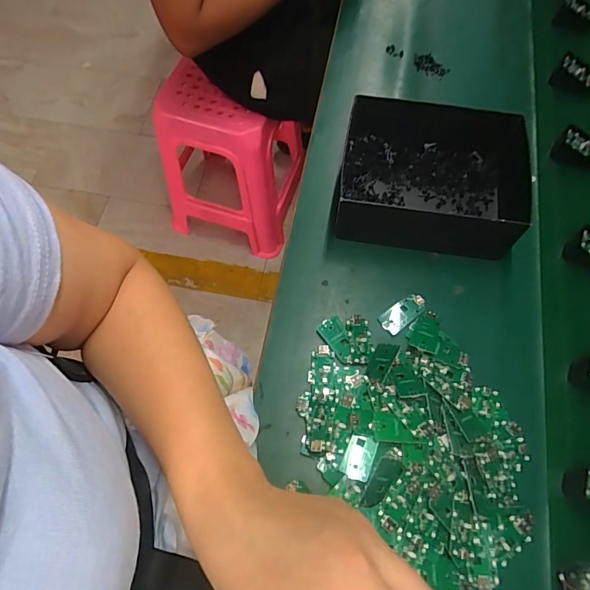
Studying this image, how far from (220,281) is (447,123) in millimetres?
953

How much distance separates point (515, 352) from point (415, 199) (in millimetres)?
259

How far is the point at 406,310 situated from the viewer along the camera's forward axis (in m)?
0.566

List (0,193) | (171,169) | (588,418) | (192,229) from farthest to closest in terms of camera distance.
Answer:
(192,229) → (171,169) → (588,418) → (0,193)

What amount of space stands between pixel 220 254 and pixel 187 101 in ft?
1.682

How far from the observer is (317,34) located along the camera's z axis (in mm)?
916

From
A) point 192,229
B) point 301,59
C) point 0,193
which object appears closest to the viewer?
point 0,193

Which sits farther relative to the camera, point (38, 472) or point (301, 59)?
point (301, 59)

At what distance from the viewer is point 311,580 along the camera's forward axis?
6.96 inches

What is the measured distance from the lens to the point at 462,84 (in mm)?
758

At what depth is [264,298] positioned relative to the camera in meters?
1.409

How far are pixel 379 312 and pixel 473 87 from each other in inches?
18.32

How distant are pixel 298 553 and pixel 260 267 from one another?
1282mm

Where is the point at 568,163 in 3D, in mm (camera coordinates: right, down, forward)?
(438, -210, 700)

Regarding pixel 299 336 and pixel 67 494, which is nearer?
pixel 67 494

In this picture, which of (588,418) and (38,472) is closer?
(38,472)

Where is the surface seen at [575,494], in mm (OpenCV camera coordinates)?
(316, 226, 477)

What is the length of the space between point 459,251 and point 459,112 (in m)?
0.197

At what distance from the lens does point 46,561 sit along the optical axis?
14.6cm

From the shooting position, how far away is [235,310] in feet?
4.599

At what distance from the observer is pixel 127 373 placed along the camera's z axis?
0.846 ft

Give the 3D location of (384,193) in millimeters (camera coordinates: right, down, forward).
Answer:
(134, -151, 651)

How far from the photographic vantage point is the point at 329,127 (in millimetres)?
699
